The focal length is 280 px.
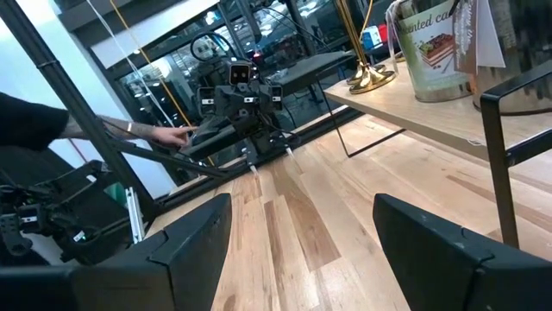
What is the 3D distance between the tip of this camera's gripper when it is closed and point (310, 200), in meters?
0.388

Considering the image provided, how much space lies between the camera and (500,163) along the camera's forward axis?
0.511ft

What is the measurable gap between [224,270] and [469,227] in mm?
326

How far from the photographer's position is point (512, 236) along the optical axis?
0.173 m

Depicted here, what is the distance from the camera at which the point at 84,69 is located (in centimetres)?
320.9

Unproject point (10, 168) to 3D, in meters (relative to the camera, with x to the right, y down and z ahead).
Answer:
(-2.212, 0.105, 2.254)

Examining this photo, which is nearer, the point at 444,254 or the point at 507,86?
the point at 444,254

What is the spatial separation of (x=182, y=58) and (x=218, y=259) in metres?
3.874

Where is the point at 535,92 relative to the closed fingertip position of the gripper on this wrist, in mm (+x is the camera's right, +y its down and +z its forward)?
(131, -54, 45)

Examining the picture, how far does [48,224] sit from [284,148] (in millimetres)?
648

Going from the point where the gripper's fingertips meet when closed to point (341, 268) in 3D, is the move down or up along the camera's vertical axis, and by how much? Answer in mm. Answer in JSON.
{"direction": "down", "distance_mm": 112}

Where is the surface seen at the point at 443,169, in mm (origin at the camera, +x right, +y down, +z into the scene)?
(234, 21, 400)

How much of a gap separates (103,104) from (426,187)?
12.447 feet

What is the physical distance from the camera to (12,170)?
7.378ft

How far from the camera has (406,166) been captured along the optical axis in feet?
1.473

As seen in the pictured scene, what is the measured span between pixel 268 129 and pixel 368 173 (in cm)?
35.2

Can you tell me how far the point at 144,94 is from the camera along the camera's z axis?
11.664 ft

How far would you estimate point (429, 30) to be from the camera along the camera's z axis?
0.718ft

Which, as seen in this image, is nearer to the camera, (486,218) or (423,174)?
(486,218)

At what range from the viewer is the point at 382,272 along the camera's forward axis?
293 millimetres

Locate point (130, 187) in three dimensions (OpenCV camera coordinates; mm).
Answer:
(-396, 86, 728)

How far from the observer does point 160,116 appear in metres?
3.652

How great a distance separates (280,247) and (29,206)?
70.2 centimetres

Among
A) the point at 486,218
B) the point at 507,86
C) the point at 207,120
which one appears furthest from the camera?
the point at 207,120

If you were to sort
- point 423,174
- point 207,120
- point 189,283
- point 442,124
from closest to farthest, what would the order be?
point 189,283 < point 442,124 < point 423,174 < point 207,120

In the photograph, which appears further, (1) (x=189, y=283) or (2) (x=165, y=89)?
(2) (x=165, y=89)

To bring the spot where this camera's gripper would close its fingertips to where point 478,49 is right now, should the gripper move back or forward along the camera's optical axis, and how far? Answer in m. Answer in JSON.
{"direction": "forward", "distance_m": 0.049}
